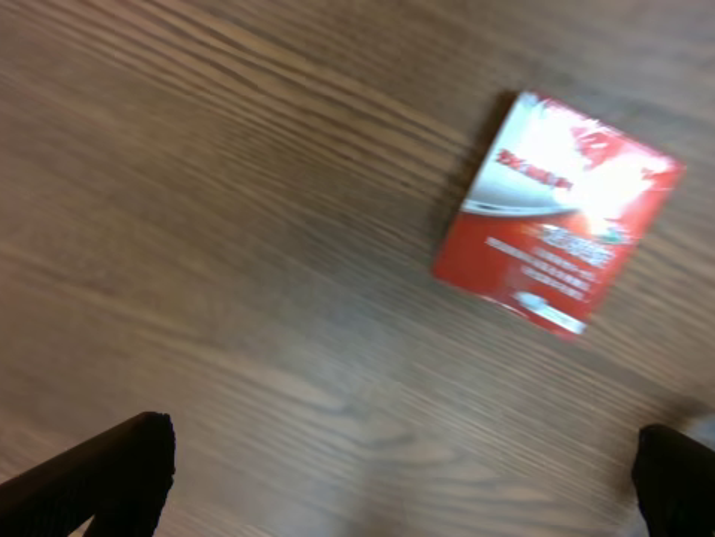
Q: Please give distance of the spot at pixel (52, 445) from the spot at pixel (370, 139). Give it in cm. Tell me briefly.
A: About 29.8 centimetres, straight-line.
Q: How far away from the viewer does the spot at pixel (94, 120) sit? Give it in cm. Tell me briefly.
A: Maybe 25.9 centimetres.
Q: Checking: how far is the spot at pixel (52, 445) from my camera right now? Give it in cm. Tell me briefly.
A: It's roughly 34.2 centimetres from the lens.
